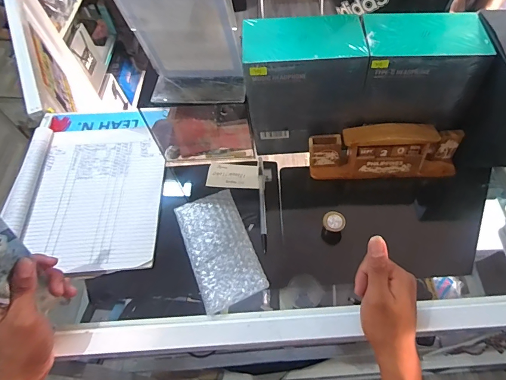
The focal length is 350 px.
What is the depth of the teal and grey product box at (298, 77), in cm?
53.5
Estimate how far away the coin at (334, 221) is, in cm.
50.8
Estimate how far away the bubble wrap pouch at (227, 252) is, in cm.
50.4
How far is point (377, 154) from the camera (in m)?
0.528
